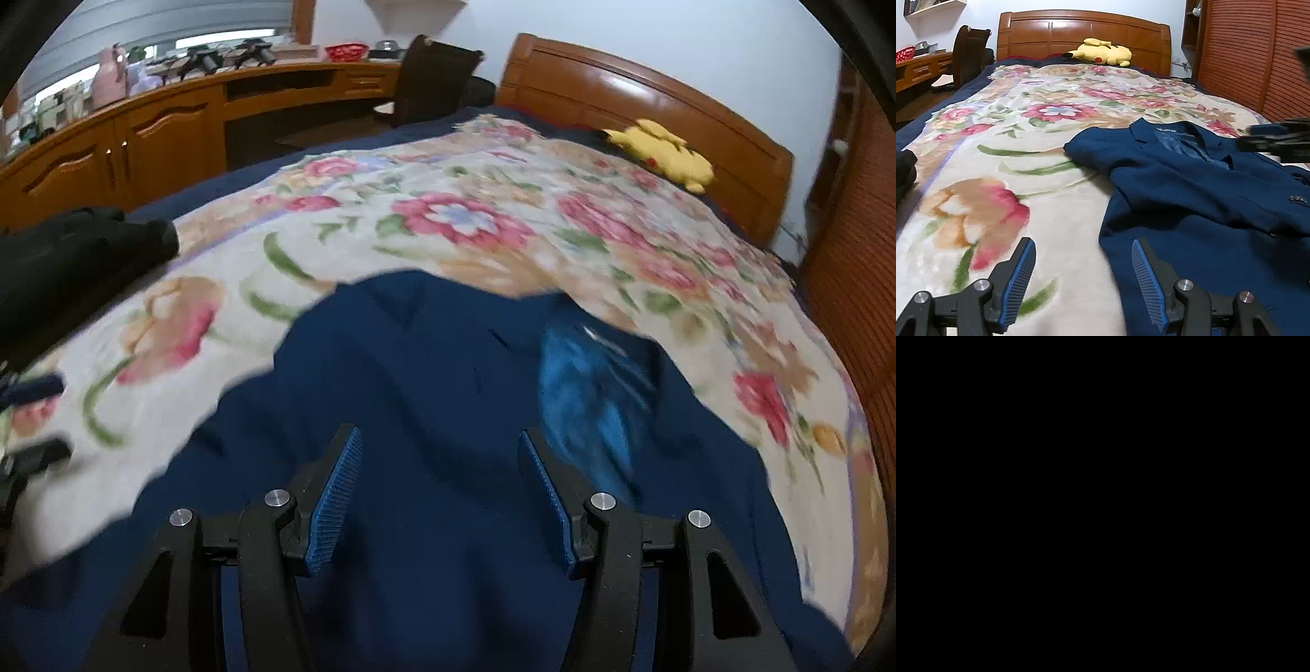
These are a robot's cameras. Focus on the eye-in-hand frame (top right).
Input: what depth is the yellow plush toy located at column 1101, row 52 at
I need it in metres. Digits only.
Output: 1.40
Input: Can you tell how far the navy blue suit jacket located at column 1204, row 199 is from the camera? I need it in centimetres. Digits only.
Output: 24
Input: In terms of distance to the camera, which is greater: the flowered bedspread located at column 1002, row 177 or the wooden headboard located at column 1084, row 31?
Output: wooden headboard
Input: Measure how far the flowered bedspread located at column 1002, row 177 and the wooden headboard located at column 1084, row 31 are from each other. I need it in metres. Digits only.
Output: 1.63
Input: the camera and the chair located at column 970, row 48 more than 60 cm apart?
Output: Yes.
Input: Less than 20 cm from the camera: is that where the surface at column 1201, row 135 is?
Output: No.
